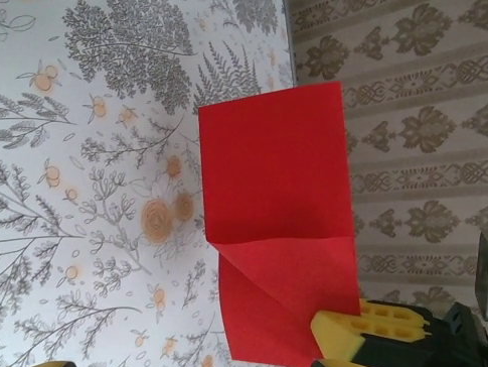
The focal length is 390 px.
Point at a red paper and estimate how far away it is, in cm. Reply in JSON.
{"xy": [274, 147], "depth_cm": 26.2}
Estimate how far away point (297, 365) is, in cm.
28.2
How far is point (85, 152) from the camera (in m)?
0.29
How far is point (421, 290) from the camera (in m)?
0.64
